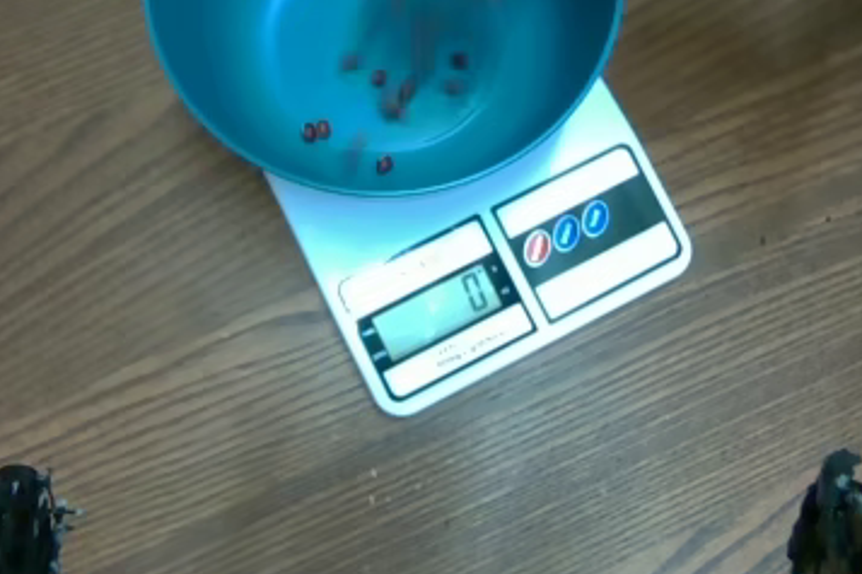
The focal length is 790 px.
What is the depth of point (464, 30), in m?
0.34
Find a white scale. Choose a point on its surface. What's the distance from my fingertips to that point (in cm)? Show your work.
Where the fingertips would meet: at (429, 513), depth: about 9.5 cm
White scale: at (469, 271), depth: about 33.3 cm
Forward = object depth - fingertip depth = 33.3 - 9.5 = 23.8 cm
Right of the fingertips: about 1.4 cm
Down from the fingertips: about -1.9 cm
Distance = sqrt(forward^2 + right^2 + down^2) = sqrt(23.8^2 + 1.4^2 + (-1.9)^2) = 23.9 cm
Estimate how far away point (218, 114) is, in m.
0.28
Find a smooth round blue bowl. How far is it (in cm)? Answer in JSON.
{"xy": [266, 3], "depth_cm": 33.3}
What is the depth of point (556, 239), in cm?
33.8
